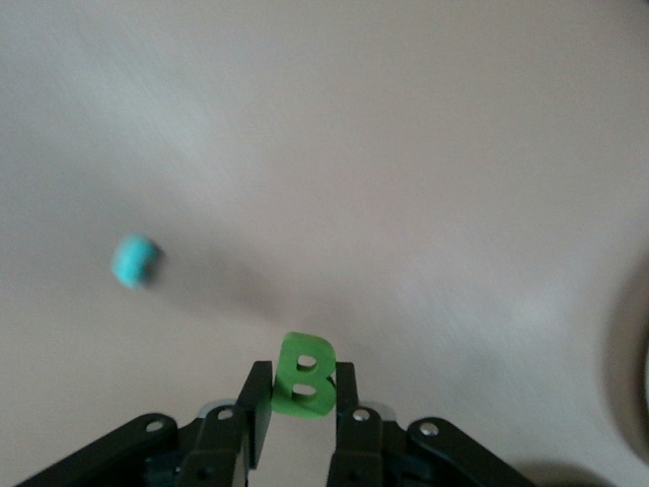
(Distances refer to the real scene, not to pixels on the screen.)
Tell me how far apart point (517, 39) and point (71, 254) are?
28.8cm

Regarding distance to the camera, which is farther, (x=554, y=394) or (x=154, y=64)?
(x=554, y=394)

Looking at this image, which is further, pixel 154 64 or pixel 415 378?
pixel 415 378

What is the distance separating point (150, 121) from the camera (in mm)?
216

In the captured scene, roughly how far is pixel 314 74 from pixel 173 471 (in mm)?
201

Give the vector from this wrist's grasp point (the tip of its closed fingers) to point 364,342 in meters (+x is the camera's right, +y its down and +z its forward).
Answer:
(0.033, -0.005, 0.074)

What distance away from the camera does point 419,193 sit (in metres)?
0.235

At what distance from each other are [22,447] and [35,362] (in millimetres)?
50

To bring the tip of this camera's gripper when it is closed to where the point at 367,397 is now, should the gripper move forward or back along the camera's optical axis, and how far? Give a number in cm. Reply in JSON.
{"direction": "forward", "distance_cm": 7.8}

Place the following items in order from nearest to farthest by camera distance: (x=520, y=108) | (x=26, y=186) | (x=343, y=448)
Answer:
(x=343, y=448) → (x=26, y=186) → (x=520, y=108)

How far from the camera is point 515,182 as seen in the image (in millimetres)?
240

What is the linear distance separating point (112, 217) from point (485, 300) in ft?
0.741

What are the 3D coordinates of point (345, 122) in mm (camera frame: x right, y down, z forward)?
(10, -73, 227)

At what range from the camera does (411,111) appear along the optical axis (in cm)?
23.0

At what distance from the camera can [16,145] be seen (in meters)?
0.210

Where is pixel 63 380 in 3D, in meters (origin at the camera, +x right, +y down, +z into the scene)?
(-0.151, 0.076, 0.222)

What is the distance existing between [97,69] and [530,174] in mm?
257

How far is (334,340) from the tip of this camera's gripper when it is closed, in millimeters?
74

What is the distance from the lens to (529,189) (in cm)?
24.2

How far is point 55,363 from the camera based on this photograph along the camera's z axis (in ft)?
0.726

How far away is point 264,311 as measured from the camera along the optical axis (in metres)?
0.231

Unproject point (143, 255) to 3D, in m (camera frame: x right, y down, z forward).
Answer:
(-0.104, 0.004, 0.220)

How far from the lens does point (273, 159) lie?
22.4 centimetres

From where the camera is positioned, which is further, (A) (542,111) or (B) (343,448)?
(A) (542,111)

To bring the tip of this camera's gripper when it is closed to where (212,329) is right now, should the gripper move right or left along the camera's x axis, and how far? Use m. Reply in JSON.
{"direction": "left", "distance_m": 0.057}

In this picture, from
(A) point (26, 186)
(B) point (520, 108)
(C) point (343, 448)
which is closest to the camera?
(C) point (343, 448)

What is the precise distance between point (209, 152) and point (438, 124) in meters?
0.134
